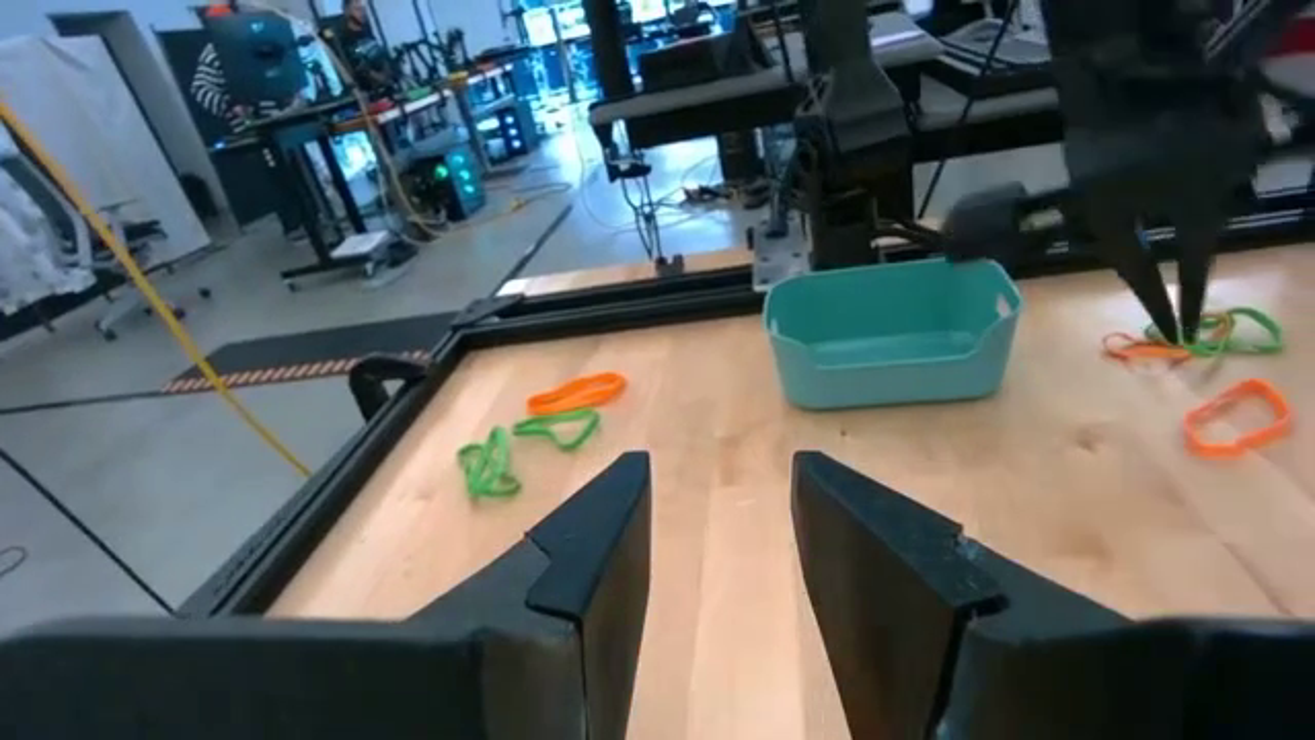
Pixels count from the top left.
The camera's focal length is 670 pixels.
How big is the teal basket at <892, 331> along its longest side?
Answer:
About 143 mm
